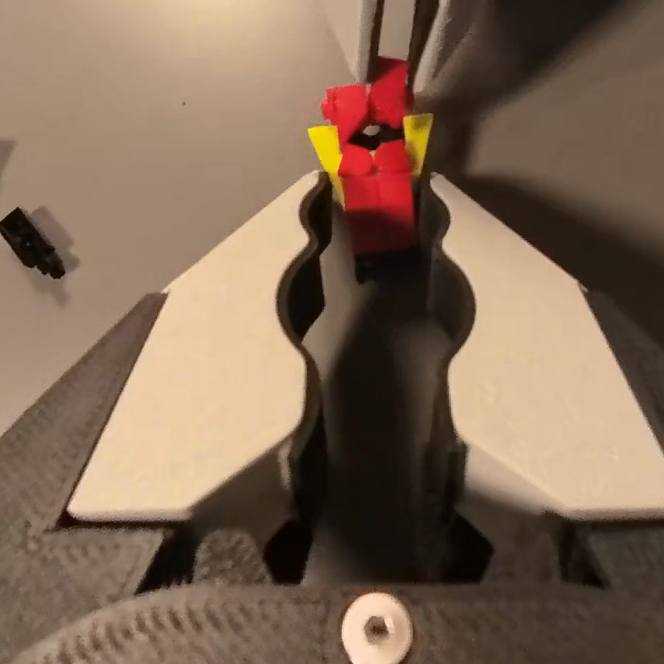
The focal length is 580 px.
Please compare the spot at pixel [239, 522] and the spot at pixel [511, 135] and say which is nearer to the camera.
Answer:
spot at pixel [239, 522]
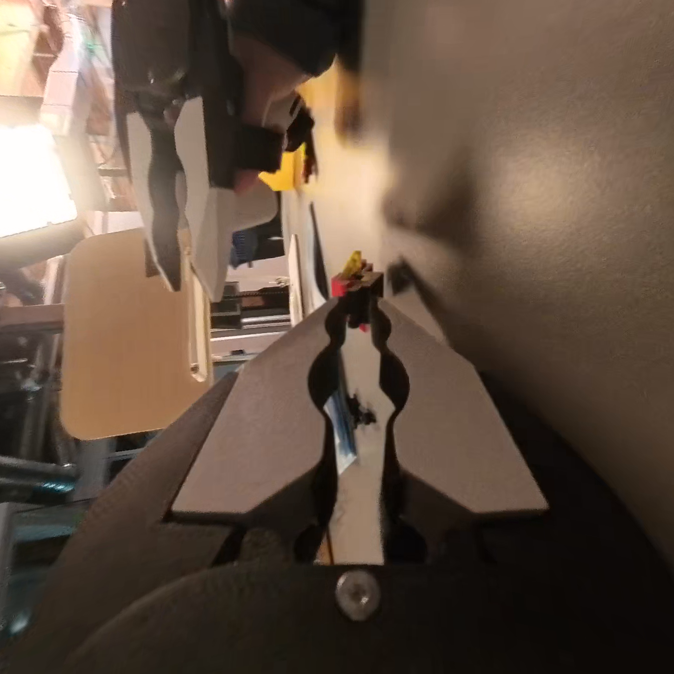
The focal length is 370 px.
Please compare the spot at pixel [627, 424] and the spot at pixel [41, 567] and say which is nearer to the camera.
Answer:
spot at pixel [627, 424]
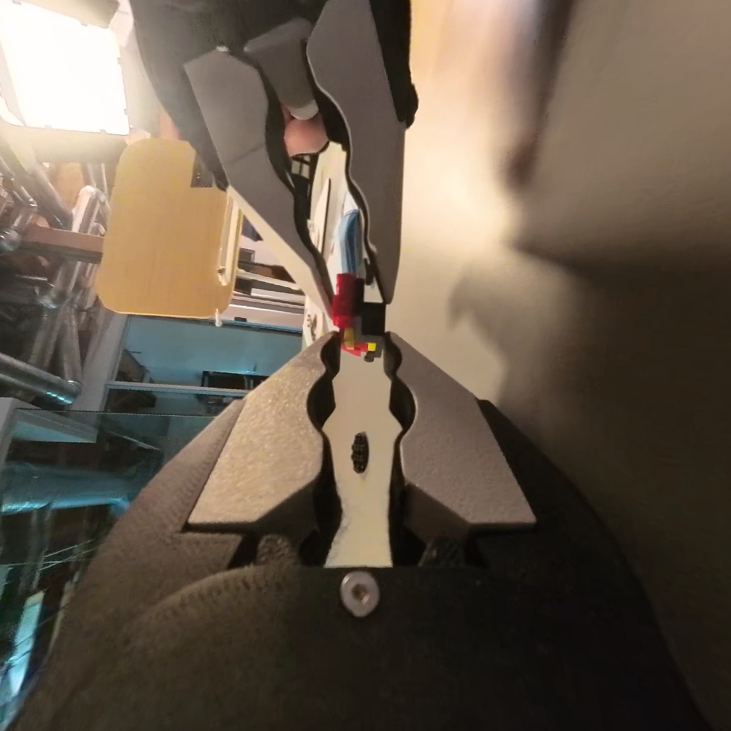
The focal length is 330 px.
Please compare the spot at pixel [11, 445] and the spot at pixel [613, 5] and say which is nearer to the camera.
Answer:
spot at pixel [613, 5]
